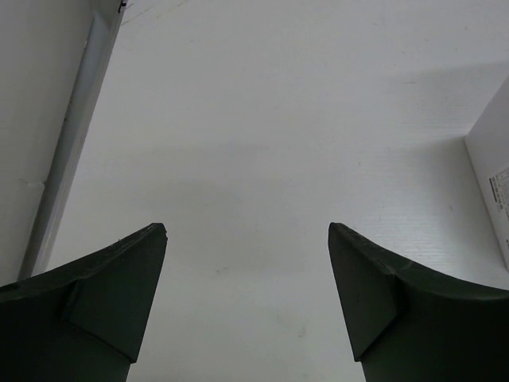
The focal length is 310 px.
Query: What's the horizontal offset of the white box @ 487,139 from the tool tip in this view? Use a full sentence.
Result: The TCP must translate sideways to align with the white box @ 487,139, by 8.1in to the right.
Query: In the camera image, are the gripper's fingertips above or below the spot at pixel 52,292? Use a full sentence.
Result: The gripper's fingertips appear above the spot at pixel 52,292 in the camera image.
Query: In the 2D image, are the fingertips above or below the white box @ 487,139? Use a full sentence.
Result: The fingertips appear below the white box @ 487,139 in the 2D image.
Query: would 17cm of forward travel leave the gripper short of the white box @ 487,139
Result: Nope
